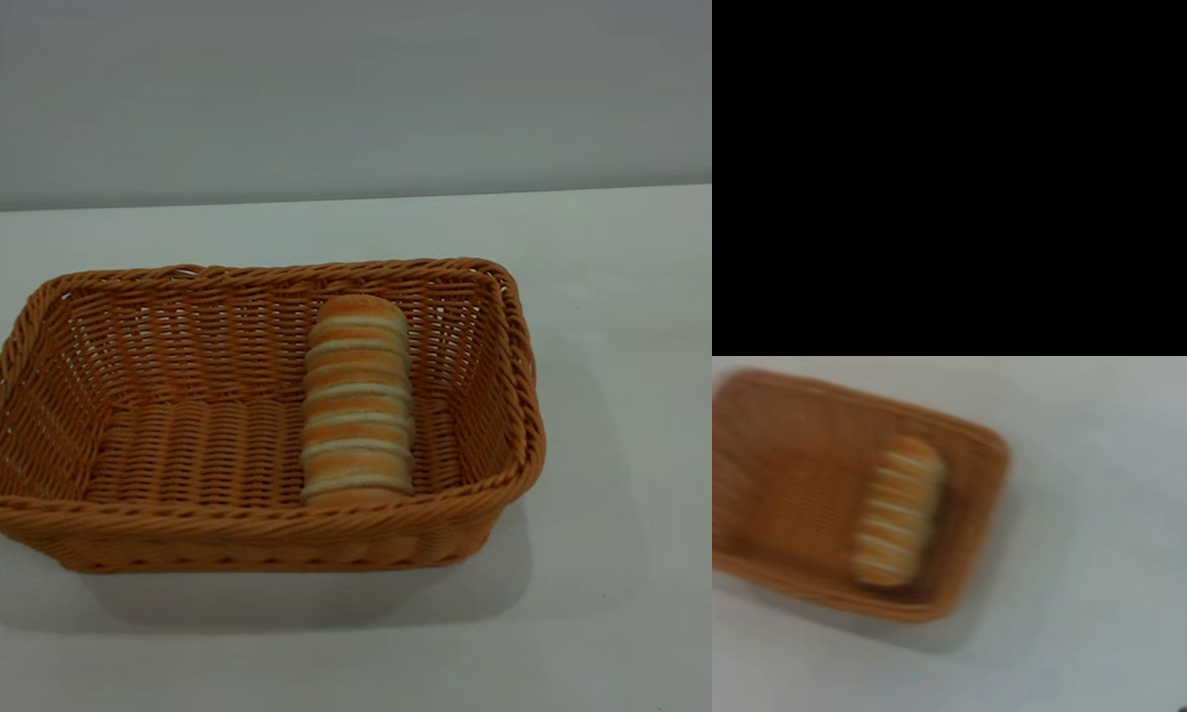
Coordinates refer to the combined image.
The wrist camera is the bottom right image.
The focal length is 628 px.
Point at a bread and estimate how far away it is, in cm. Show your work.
Position in the image: (898, 509)
Opposite edges: (875, 585), (924, 442)
Span in pixels = √((924 - 875)² + (585 - 442)²) = 151 px
True span ≈ 14.3 cm
Depth = focal length · true span / span in pixels = 628 · 14.3 / 151 = 59.5 cm
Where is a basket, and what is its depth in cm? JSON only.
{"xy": [784, 478], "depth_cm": 66.5}
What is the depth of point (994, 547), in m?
0.645
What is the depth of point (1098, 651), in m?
0.601
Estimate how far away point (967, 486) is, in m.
0.638
